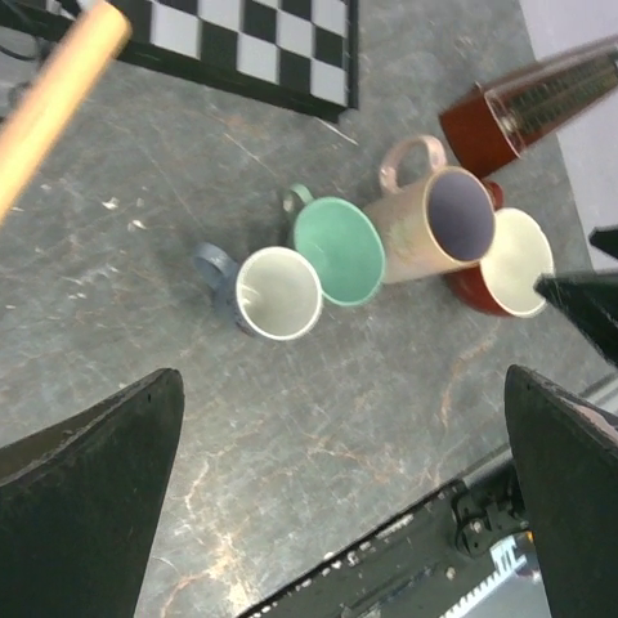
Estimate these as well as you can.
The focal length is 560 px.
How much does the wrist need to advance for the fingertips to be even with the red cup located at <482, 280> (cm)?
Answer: about 28.6 cm
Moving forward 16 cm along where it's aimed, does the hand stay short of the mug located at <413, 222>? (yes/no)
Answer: yes
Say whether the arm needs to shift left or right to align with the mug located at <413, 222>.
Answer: right
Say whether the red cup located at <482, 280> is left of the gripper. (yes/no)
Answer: no
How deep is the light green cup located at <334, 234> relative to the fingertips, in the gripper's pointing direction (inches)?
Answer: about 11.9 in
